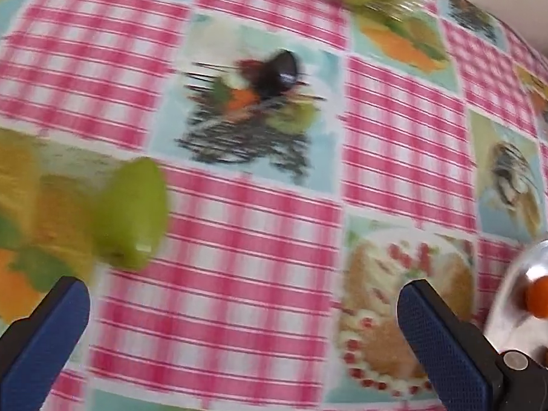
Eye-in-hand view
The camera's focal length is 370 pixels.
- how long is the green fruit at column 133, row 220
- Around 5.5 centimetres long.
- closer to camera: the green fruit at column 133, row 220 or the bench at column 114, row 60?
- The green fruit, by the look of it.
- Depth reading at the dark plum at column 283, row 72?
- That's 23.2 centimetres.
